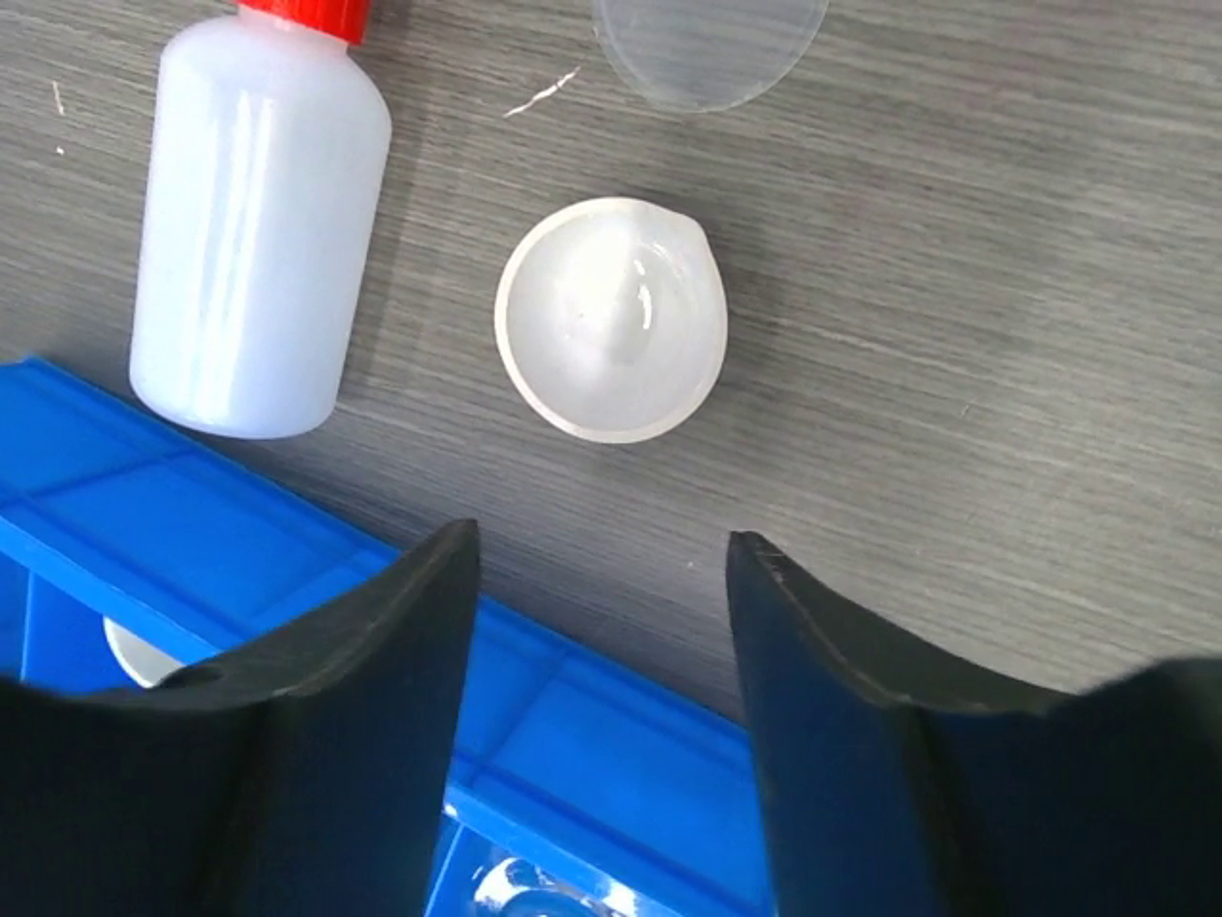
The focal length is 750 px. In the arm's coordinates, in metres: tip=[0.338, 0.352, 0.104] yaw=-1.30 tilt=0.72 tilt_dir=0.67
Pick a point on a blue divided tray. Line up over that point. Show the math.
Blue divided tray: at (600, 797)
Going straight down, the gripper lands at: (693, 459)
Error right in the picture ≈ -0.008 m
Error up in the picture ≈ -0.078 m
Picture right, in the arm's axes = (cos(yaw), sin(yaw)) = (cos(-1.30), sin(-1.30)) = (0.267, -0.964)
Picture up, in the arm's axes = (-sin(yaw), cos(yaw)) = (0.964, 0.267)
Move = error right × picture right + error up × picture up = -0.008 × (0.267, -0.964) + (-0.078) × (0.964, 0.267) = (-0.077, -0.013) m
Goal = tip + move = (0.338, 0.352) + (-0.077, -0.013) = (0.261, 0.339) m
Length of the move = √((-0.077)² + (-0.013)²) = 0.078 m
Lined up to begin with (within 0.02 m)? 0.078 ≥ 0.02, so no
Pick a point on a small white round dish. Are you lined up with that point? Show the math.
Small white round dish: at (613, 323)
Going straight down, the gripper lands at: (693, 459)
Error right in the picture ≈ -0.020 m
Error up in the picture ≈ 0.041 m
Picture right, in the arm's axes = (cos(yaw), sin(yaw)) = (cos(-1.30), sin(-1.30)) = (0.267, -0.964)
Picture up, in the arm's axes = (-sin(yaw), cos(yaw)) = (0.964, 0.267)
Move = error right × picture right + error up × picture up = -0.020 × (0.267, -0.964) + 0.041 × (0.964, 0.267) = (0.034, 0.030) m
Goal = tip + move = (0.338, 0.352) + (0.034, 0.030) = (0.372, 0.382) m
Length of the move = √(0.034² + 0.030²) = 0.045 m
Lined up (within 0.02 m)? 0.045 ≥ 0.02, so no
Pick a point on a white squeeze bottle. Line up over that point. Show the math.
White squeeze bottle: at (273, 125)
Going straight down, the gripper lands at: (693, 459)
Error right in the picture ≈ -0.100 m
Error up in the picture ≈ 0.090 m
Picture right, in the arm's axes = (cos(yaw), sin(yaw)) = (cos(-1.30), sin(-1.30)) = (0.267, -0.964)
Picture up, in the arm's axes = (-sin(yaw), cos(yaw)) = (0.964, 0.267)
Move = error right × picture right + error up × picture up = -0.100 × (0.267, -0.964) + 0.090 × (0.964, 0.267) = (0.060, 0.120) m
Goal = tip + move = (0.338, 0.352) + (0.060, 0.120) = (0.398, 0.472) m
Length of the move = √(0.060² + 0.120²) = 0.134 m
Lined up to begin with (within 0.02 m)? 0.134 ≥ 0.02, so no
